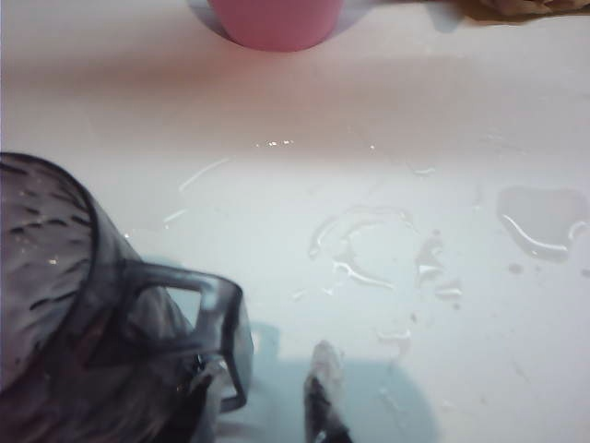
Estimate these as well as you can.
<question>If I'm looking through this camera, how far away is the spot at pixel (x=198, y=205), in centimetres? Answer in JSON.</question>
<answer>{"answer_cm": 22.2}</answer>
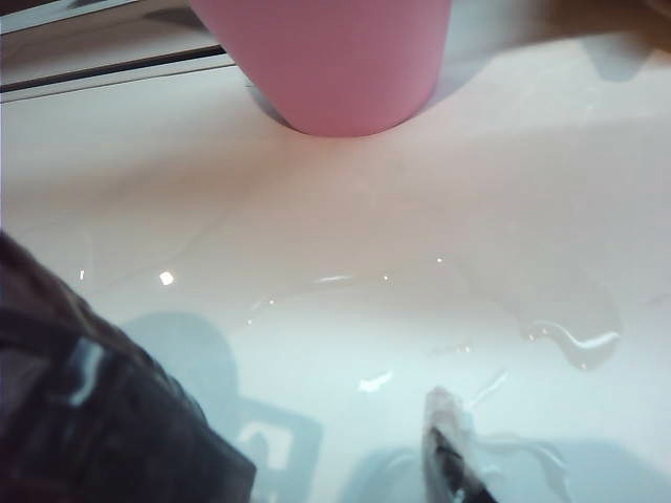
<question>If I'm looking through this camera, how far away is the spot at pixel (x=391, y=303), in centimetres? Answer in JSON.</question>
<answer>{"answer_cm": 15.8}</answer>
